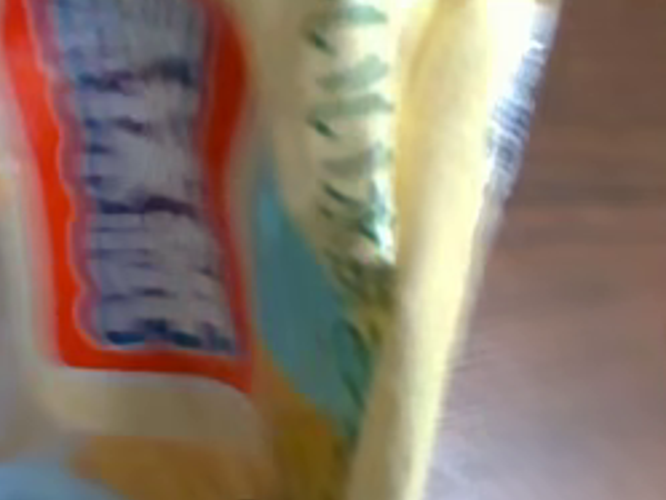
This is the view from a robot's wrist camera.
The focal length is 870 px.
Which one is more in the foreground, the spot at (613,204) or the spot at (60,290)? Answer in a sentence.
=> The spot at (60,290) is closest.
How far apart, point to point, are the spot at (60,290) and the spot at (456,389)? (in cm) Answer in a sentence.
=> My estimate is 10.2 centimeters.
Let me know whether the spot at (76,169) is farther from the camera than 7 centimeters.
=> yes
Between the spot at (637,94) and the spot at (57,343), which is at greater depth? Answer in a sentence.
=> My answer is the spot at (637,94).
Estimate the real-world distance between the spot at (637,94) and the spot at (57,343). (in cm) Tell me briefly.
=> About 17.0 centimeters, straight-line.
The spot at (613,204) is how far from the spot at (76,169)? (in cm) Tell me briefly.
=> ~15.0 centimeters
Check whether the distance from the camera to the spot at (456,389) exceeds 40 centimeters.
=> no
